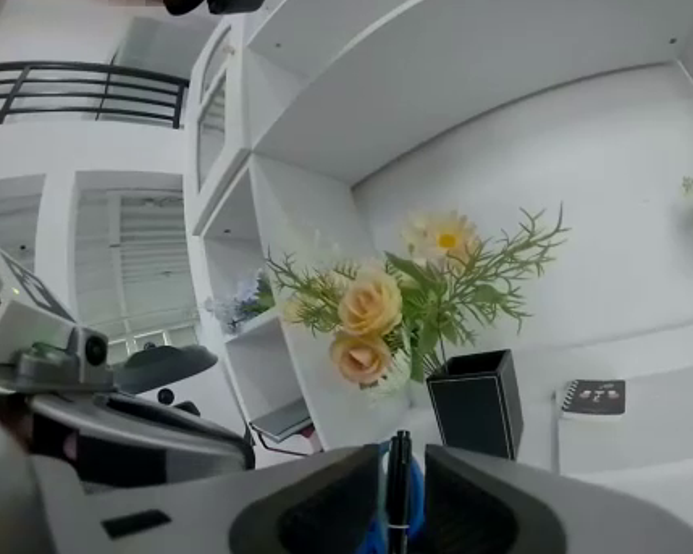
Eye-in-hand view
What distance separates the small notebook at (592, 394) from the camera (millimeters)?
196 mm

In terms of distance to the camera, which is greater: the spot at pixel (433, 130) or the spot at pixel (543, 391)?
the spot at pixel (433, 130)

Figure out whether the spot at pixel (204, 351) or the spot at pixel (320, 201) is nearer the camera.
the spot at pixel (320, 201)

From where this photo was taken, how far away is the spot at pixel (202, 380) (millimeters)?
801 mm

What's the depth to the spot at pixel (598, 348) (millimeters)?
231 mm

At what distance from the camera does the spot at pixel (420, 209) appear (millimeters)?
461 mm

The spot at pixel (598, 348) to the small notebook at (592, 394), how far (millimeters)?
80 mm

